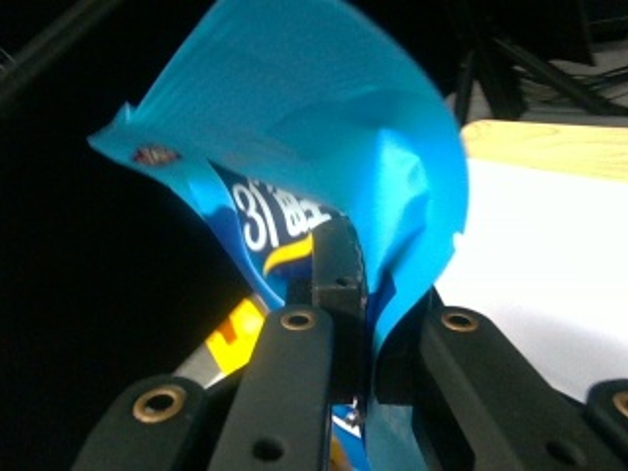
The estimated depth of the point at x=515, y=228 from the camera is 34.9cm.
The estimated depth of the point at x=448, y=50 from the camera is 146.8cm.
The estimated depth of the point at x=28, y=407 from the camera is 103.8cm.
The estimated depth of the point at x=473, y=46 from the camera is 129.9cm.
The estimated depth of the point at x=544, y=401 from the camera is 5.4cm.
The estimated depth of the point at x=81, y=344 from the camera is 106.0cm.
